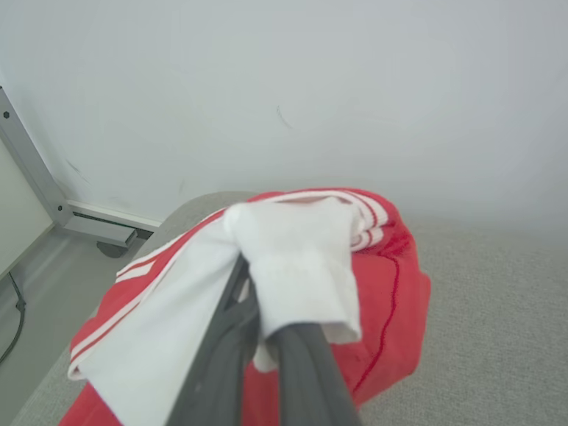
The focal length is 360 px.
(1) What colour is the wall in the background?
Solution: White
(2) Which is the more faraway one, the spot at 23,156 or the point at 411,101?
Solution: The spot at 23,156.
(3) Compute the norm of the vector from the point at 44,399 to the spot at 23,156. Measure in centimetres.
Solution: 52.7 cm.
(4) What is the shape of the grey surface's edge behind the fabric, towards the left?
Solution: It is a rounded, curved corner.
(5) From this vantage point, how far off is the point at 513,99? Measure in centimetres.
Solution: 39.1 cm.
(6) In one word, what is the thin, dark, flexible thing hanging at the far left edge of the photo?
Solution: Cable
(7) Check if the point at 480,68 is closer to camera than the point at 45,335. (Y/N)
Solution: Y.
